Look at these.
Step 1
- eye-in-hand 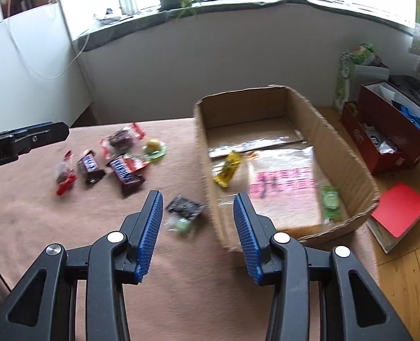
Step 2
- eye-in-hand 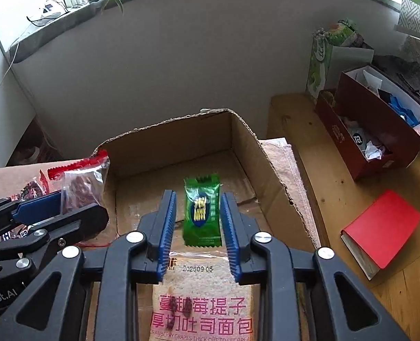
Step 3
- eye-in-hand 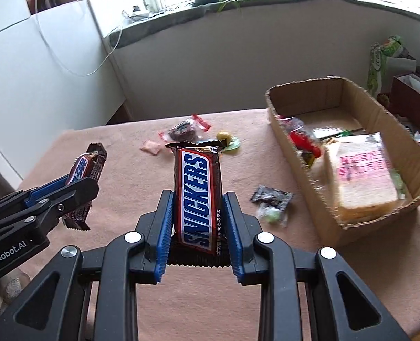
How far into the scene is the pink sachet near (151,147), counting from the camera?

about 38.0 centimetres

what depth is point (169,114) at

about 94.5 centimetres

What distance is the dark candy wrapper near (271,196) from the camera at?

about 25.4 centimetres

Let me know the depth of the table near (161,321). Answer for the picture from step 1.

about 17.3 centimetres

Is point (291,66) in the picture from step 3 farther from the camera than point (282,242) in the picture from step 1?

yes

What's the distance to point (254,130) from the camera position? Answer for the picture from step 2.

about 86.8 centimetres

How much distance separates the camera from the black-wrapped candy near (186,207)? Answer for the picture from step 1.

about 26.3 centimetres

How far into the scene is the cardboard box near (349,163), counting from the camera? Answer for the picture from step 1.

about 21.5 centimetres

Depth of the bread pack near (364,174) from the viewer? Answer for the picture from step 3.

about 19.6 centimetres

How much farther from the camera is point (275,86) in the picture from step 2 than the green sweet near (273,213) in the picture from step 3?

46.1 centimetres

